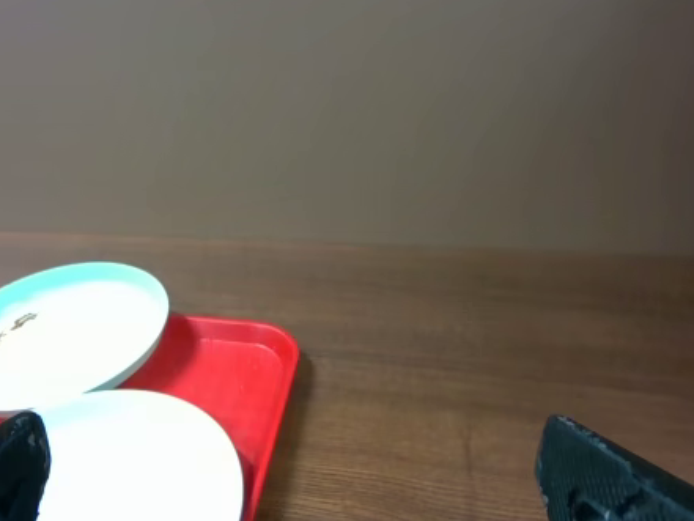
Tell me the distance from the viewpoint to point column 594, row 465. approximately 3.3 inches
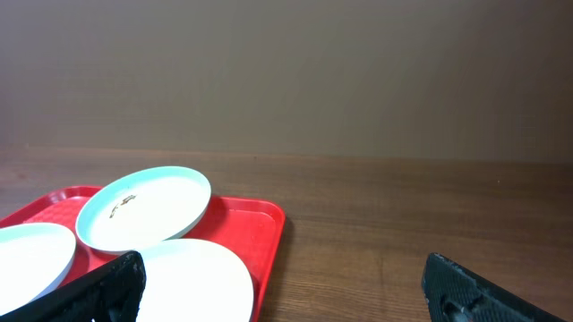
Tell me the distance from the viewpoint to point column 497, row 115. approximately 21.1 inches
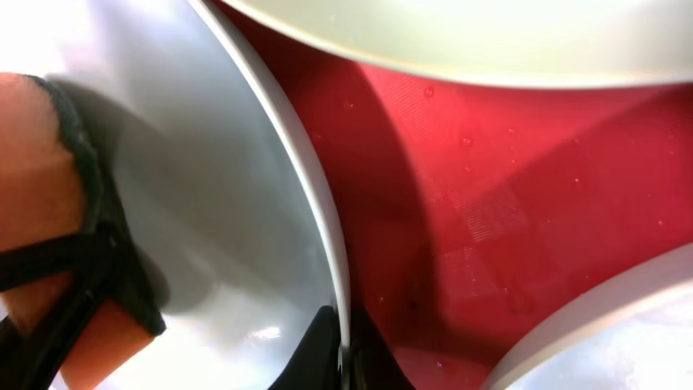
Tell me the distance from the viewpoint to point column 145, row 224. approximately 4.4 inches
